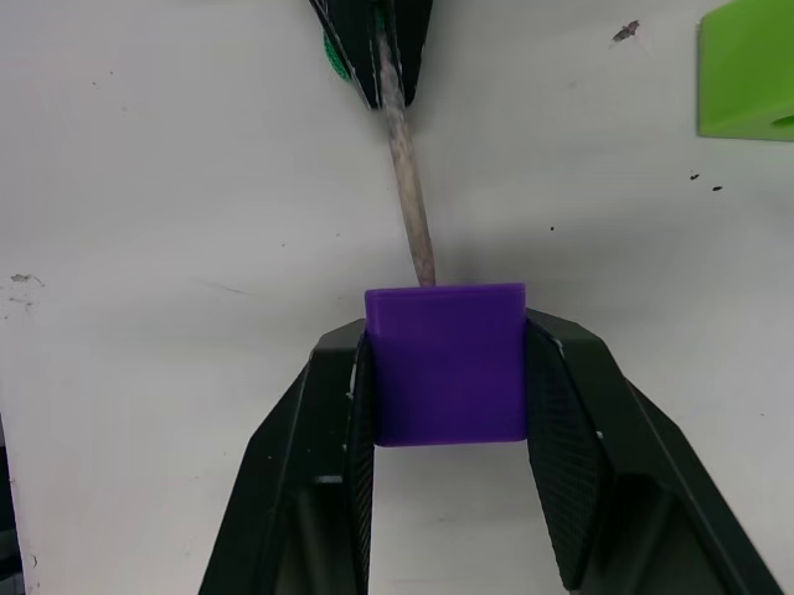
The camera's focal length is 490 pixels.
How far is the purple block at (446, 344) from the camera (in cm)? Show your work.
Physical size ≈ 2.7 cm
Opposite edges: (444, 288), (450, 443)
Apparent size = √((450 - 444)² + (443 - 288)²) = 155 px
Depth = focal length × physical size / apparent size = 490 × 2.7 / 155 = 8.5 cm
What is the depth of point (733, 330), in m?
0.11
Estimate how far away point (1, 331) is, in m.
0.11
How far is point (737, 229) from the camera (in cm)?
11.3
